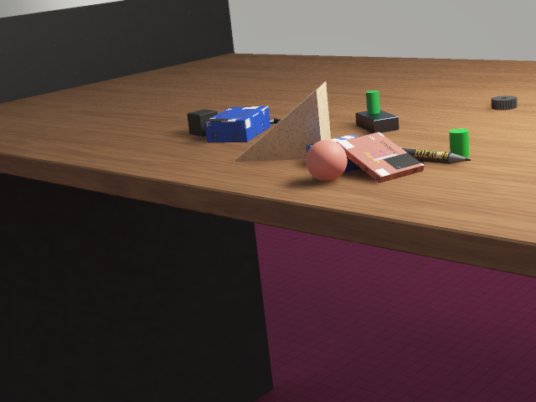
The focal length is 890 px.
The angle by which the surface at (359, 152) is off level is 18°.
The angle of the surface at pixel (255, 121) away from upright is 0°.
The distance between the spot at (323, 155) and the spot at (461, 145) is 6.4in.
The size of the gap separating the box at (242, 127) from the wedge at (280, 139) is 1.6in.
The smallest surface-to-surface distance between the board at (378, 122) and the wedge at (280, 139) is 2.8in.
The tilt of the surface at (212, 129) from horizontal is 90°.
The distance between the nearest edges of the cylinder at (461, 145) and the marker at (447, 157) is 0.6in.
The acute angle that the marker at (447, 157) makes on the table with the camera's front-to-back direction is 48°.
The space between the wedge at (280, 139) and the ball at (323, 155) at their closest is 3.0in.
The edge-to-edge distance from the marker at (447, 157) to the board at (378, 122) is 5.1in.
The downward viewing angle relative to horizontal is 16°.
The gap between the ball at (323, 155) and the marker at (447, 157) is 2.9in.
